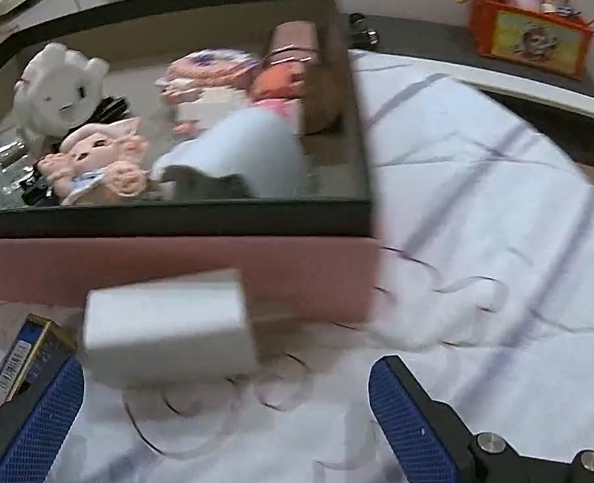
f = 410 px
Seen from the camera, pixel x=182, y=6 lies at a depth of 10 inches.
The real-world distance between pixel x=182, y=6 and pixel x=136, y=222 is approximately 9 inches.
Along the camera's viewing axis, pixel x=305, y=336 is 6 inches out.
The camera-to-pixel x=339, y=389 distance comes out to 5 inches.
